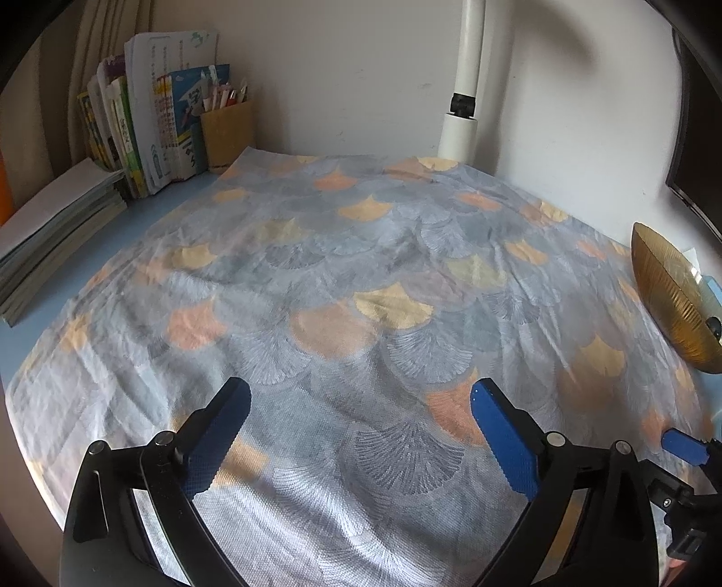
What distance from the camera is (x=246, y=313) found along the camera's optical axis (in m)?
0.18

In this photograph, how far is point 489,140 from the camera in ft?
1.13

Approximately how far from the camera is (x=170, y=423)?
119 millimetres

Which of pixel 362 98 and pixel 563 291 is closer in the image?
pixel 563 291

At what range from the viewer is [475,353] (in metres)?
0.17

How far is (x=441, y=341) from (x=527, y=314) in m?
0.09

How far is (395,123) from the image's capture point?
1.225 ft

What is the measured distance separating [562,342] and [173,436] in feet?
0.80

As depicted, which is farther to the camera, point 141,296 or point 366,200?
point 366,200

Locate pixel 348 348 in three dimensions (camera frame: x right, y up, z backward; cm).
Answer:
(-0.6, -2.8, -16.8)

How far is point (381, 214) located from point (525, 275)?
15.8 cm

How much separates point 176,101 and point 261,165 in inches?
8.14

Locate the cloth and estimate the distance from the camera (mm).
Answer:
[361,280], 213 mm

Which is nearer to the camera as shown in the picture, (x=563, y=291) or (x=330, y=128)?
(x=563, y=291)

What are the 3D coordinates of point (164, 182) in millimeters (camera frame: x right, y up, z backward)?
(-339, 211, -368)

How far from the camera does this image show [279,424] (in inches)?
5.14

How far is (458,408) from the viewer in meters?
0.14

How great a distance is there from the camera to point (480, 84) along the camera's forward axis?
0.29 meters
